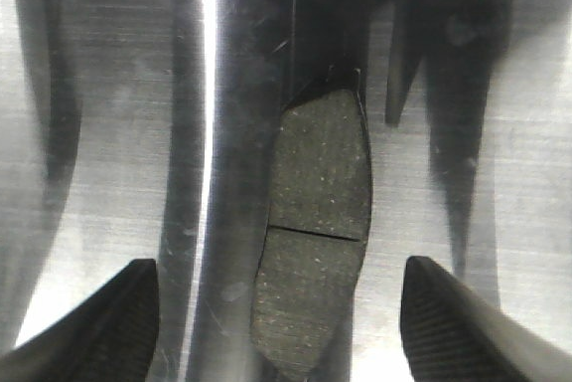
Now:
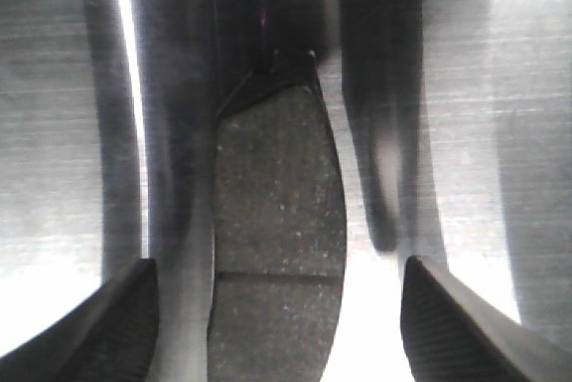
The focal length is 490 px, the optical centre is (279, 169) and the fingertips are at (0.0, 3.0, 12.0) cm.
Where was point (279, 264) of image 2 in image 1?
[315, 224]
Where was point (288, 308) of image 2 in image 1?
[319, 261]
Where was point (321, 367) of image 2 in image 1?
[340, 314]
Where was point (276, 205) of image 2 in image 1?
[318, 177]
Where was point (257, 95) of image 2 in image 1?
[314, 95]
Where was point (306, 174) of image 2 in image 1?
[343, 155]
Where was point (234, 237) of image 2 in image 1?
[284, 198]
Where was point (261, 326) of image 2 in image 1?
[296, 272]
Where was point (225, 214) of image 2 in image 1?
[280, 180]
